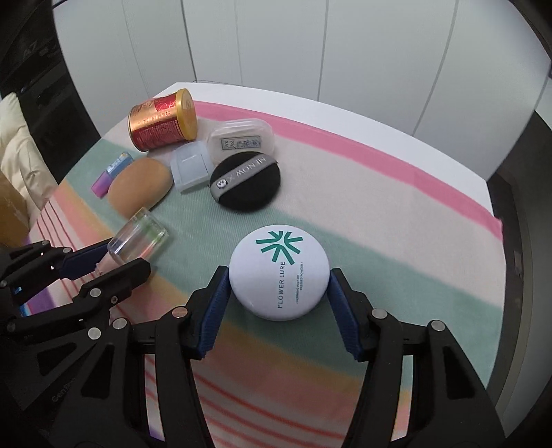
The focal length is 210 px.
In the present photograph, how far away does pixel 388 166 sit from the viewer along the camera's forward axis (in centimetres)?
17.9

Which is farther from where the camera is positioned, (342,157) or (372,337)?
(342,157)

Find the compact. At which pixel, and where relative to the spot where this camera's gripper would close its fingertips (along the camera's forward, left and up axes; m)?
(278, 271), offset (-0.031, 0.000, 0.010)

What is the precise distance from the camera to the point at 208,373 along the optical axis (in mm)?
95

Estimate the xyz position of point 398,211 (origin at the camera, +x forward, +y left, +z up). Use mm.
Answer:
(153, -99, 5)

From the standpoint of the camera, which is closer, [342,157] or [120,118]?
[342,157]

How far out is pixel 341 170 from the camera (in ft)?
0.571

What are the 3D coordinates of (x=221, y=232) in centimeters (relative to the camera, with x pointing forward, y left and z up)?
(14.4, 3.8, -1.1)

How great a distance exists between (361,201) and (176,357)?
0.510ft

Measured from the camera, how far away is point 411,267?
0.127 metres

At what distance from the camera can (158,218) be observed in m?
0.149

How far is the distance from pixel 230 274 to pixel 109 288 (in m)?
0.071

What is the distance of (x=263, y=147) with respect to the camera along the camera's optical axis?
16.4 centimetres

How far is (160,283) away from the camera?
12.3cm

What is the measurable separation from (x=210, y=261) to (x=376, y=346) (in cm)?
10.9

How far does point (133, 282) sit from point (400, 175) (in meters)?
0.228

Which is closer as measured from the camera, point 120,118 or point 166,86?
point 120,118

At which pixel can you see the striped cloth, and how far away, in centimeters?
[380,220], 14.8 centimeters

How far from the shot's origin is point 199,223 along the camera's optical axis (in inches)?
5.78
